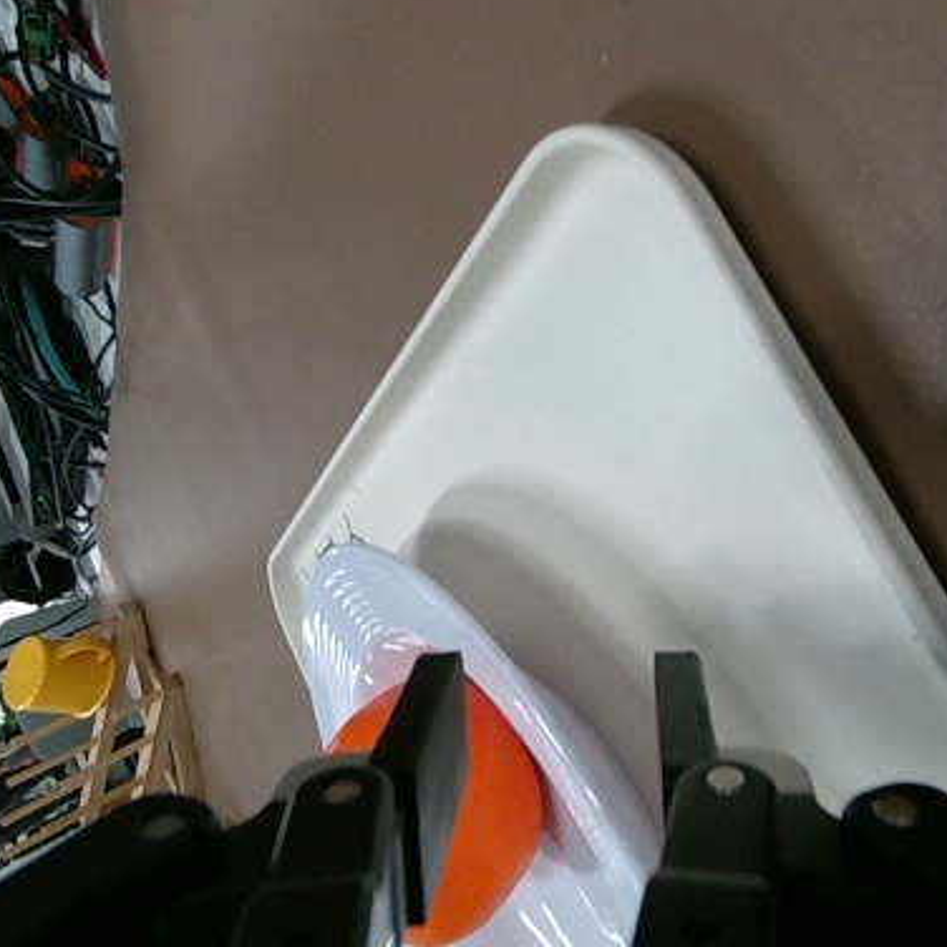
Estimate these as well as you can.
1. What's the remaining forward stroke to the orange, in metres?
0.101 m.
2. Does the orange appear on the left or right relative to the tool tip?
Left.
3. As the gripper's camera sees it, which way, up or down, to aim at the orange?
Down.
